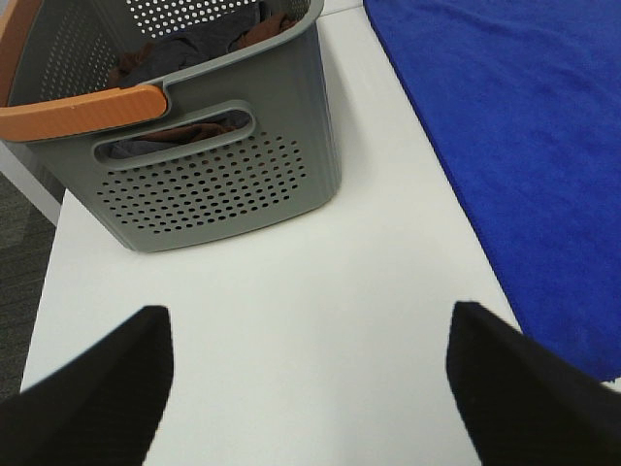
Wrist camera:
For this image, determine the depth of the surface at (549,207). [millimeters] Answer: Around 420 mm.
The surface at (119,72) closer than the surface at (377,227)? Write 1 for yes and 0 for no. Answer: 0
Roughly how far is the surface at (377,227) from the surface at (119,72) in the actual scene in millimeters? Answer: roughly 387 mm
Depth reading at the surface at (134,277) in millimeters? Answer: The depth is 462 mm.
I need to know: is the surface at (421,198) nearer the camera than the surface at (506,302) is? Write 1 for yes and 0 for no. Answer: 0
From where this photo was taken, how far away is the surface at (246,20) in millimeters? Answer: About 628 mm from the camera.
